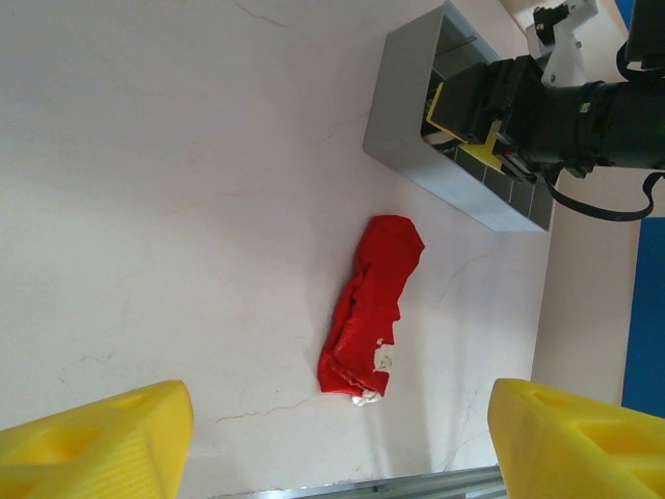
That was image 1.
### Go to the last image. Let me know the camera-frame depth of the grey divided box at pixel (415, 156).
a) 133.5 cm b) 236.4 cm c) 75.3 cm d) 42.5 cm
d) 42.5 cm

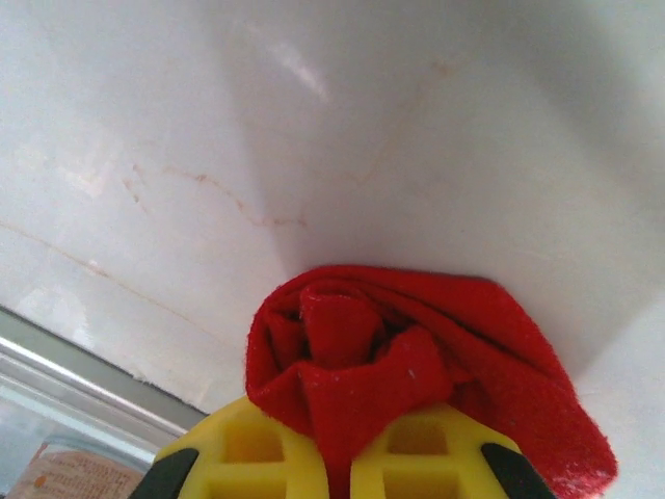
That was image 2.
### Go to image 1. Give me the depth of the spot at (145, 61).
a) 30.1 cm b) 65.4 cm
a) 30.1 cm

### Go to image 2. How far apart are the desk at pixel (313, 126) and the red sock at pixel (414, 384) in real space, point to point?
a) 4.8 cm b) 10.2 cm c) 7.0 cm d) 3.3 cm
a) 4.8 cm

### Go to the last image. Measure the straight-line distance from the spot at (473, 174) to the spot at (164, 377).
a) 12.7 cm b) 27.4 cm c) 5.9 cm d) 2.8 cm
a) 12.7 cm

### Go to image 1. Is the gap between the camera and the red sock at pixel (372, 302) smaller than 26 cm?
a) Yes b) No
b) No

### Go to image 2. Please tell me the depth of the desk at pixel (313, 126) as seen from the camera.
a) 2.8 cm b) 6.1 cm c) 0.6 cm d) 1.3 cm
b) 6.1 cm

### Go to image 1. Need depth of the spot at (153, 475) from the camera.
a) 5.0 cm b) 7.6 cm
b) 7.6 cm

